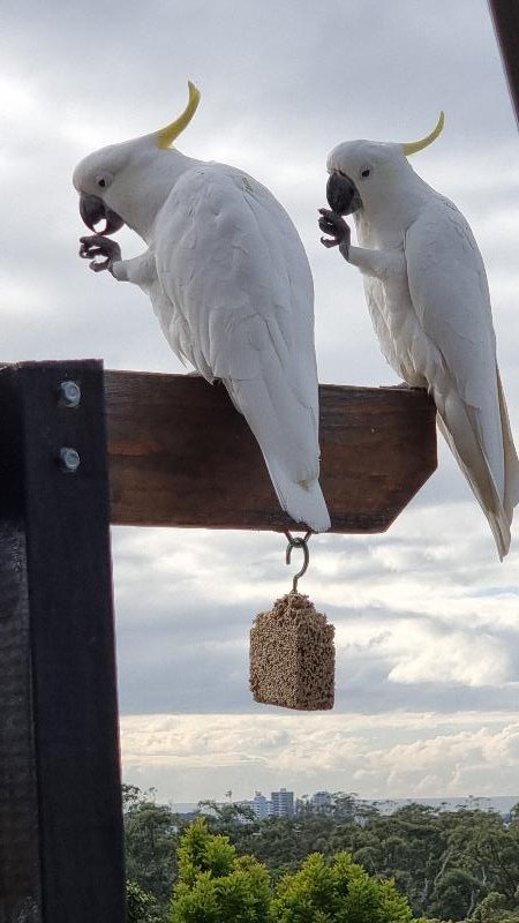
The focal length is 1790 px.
Width-wise, the hanging seed block comes in at 0.08 m.
The weathered wood plank near column 227, row 462 is at a depth of 1.76 m.
The longest visible dimension of the bird perched on wood near column 219, row 287 is 0.44 m.
The weathered wood plank near column 227, row 462 measures 0.14 m across.
